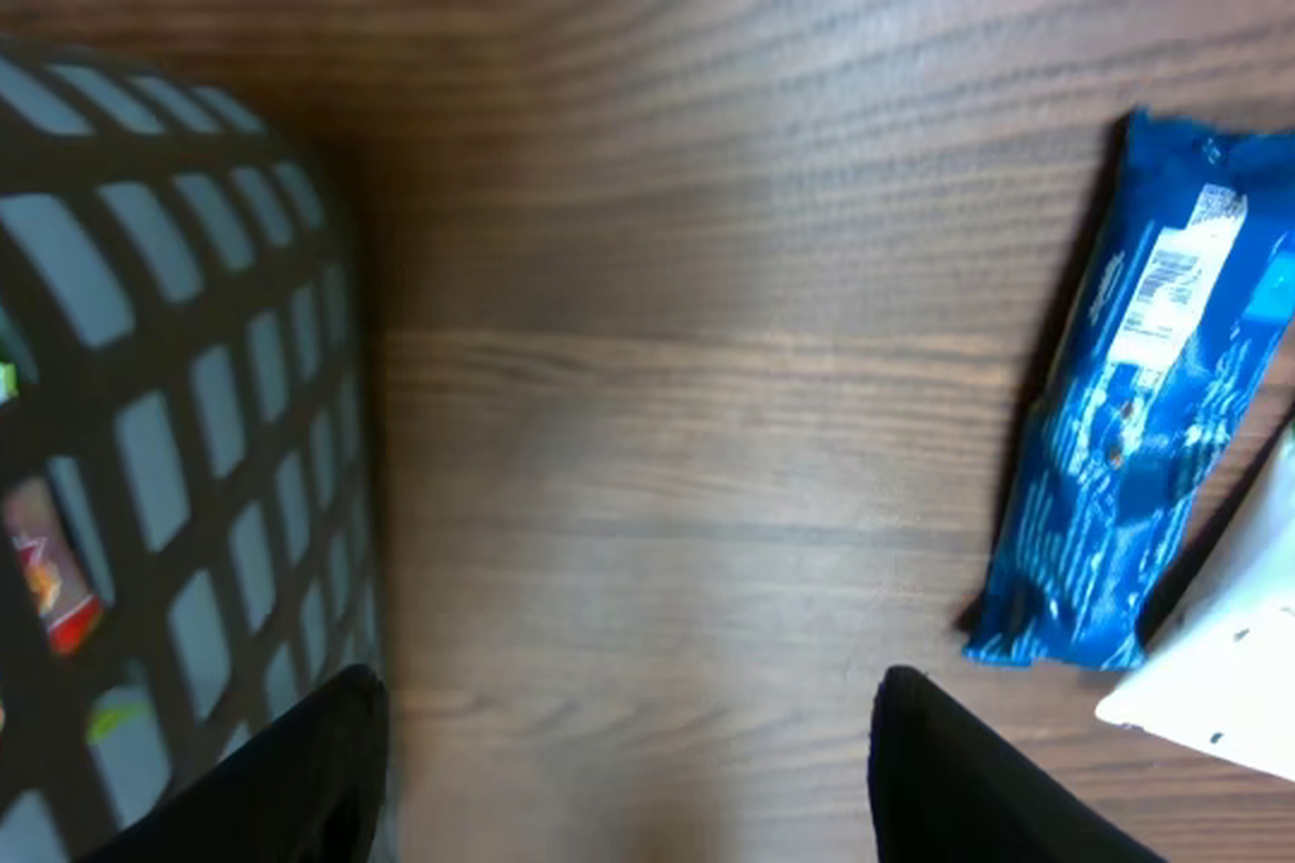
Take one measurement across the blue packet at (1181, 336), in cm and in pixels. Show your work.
Physical span ≈ 16.6 cm
Endpoints: (1068, 661), (1251, 135)
Apparent span = √((1251 − 1068)² + (661 − 135)²) = 557 px
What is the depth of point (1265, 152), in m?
0.204
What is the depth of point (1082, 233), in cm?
23.2
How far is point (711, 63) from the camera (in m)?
0.220
